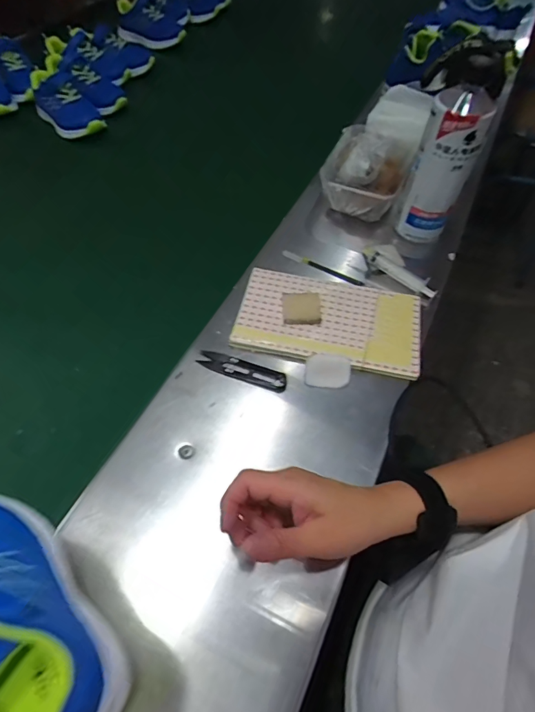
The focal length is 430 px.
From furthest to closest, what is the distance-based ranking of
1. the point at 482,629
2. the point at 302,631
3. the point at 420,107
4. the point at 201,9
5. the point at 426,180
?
the point at 201,9
the point at 420,107
the point at 426,180
the point at 302,631
the point at 482,629

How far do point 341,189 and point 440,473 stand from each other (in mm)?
411

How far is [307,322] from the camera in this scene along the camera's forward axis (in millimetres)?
510

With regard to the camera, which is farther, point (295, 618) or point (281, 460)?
point (281, 460)

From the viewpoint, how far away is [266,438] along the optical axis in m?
0.435

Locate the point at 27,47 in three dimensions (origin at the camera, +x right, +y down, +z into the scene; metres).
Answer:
(-0.455, -0.586, 0.827)

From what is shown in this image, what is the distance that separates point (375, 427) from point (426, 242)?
0.992 ft

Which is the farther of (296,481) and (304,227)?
(304,227)

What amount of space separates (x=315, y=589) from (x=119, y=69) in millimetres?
945

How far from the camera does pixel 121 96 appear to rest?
2.679 feet

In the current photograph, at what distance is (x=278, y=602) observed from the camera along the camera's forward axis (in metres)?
0.354

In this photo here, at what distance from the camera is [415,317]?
1.702 ft

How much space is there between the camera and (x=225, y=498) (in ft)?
1.070

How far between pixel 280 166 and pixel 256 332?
80.5 centimetres

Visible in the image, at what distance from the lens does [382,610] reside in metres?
0.383

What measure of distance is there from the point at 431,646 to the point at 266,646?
0.421 ft

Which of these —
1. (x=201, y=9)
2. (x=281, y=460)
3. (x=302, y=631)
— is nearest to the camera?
(x=302, y=631)

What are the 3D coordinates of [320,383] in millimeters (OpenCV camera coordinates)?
(57, 30, 473)

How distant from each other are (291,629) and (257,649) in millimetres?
31

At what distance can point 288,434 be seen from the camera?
0.438 metres

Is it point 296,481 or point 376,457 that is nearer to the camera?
point 296,481

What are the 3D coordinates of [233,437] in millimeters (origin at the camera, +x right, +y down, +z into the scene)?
(-34, 82, 437)

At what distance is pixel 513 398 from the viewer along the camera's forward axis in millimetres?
1358
